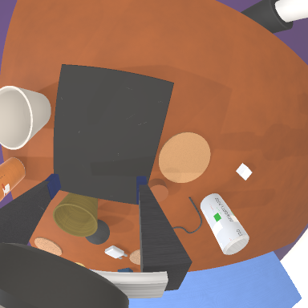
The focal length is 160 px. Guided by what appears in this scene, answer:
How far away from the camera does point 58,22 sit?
0.17 meters

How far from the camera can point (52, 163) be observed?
25.8 centimetres

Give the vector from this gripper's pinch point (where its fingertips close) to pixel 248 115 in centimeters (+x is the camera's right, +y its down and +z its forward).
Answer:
(24.8, -10.3, 13.0)

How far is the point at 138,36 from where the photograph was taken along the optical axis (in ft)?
0.66

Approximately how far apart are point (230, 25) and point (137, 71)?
20.4 centimetres

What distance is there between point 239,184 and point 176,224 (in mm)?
177

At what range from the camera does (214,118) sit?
26.8cm

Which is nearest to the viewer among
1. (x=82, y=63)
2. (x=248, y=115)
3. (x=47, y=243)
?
(x=82, y=63)

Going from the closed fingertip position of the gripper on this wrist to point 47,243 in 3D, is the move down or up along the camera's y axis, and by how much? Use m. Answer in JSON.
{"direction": "down", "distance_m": 0.236}

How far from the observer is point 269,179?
1.149ft

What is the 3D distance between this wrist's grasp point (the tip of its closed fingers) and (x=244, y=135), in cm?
28.8

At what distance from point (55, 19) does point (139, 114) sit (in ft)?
0.79

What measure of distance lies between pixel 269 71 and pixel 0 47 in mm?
1519

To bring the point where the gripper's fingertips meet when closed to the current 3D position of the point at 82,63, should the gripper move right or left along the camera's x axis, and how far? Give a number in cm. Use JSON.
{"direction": "left", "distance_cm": 5.3}

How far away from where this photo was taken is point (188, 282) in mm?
572

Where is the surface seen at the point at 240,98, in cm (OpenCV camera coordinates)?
(16.7, -10.4, 26.0)

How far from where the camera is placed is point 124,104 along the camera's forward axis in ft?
0.49

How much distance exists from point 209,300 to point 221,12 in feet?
3.19

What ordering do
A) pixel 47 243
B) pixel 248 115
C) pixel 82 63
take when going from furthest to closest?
pixel 47 243 → pixel 248 115 → pixel 82 63

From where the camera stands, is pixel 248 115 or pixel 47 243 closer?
pixel 248 115

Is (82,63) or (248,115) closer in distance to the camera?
(82,63)

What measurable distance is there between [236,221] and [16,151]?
0.45 metres

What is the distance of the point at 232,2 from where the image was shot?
2.273 feet

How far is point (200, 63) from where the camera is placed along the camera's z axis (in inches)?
9.02

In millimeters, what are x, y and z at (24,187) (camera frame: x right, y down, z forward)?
(-289, 76, 268)

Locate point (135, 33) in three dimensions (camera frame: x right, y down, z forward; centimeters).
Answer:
(-2.5, -18.9, 19.8)
